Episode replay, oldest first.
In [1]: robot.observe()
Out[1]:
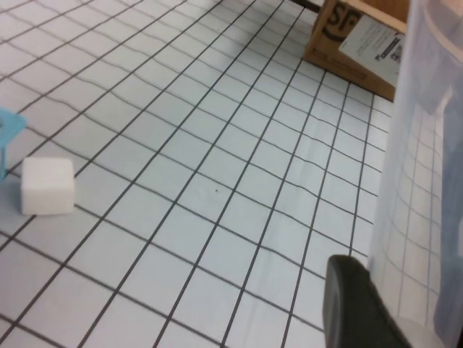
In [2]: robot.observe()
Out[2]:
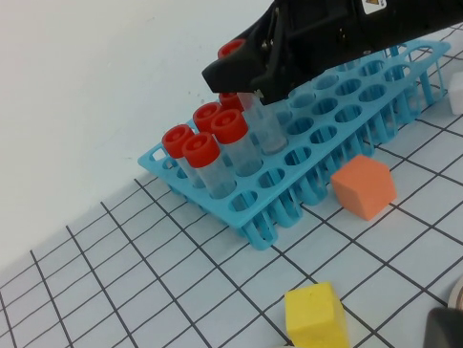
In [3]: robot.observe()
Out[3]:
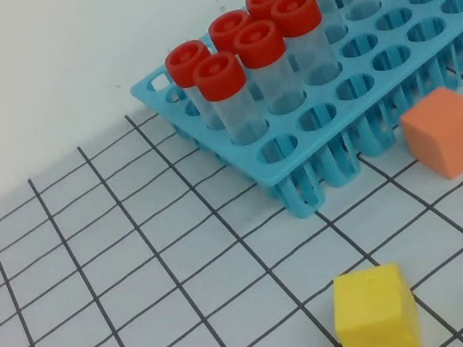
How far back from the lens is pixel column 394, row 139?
I'd estimate 53.5 cm.

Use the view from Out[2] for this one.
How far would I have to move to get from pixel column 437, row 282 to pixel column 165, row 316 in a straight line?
It comes to 22.9 cm.

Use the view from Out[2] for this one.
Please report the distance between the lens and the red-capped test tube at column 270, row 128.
About 52.4 cm from the camera.

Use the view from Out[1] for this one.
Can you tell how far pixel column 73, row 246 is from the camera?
Roughly 32.3 cm from the viewpoint.

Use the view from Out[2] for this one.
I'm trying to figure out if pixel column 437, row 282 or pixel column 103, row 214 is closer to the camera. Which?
Pixel column 437, row 282.

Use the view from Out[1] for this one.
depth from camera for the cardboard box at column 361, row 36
Approximately 61.0 cm.

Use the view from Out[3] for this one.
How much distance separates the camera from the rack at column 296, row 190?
The rack at column 296, row 190 sits about 50.6 cm away.

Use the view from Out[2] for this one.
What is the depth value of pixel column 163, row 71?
The depth is 68.7 cm.

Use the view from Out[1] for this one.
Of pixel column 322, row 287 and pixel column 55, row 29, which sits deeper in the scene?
Pixel column 55, row 29, I'd say.

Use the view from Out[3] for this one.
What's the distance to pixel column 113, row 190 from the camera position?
Looks like 64.0 cm.

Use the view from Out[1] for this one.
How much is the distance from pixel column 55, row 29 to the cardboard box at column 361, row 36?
My estimate is 40.0 cm.

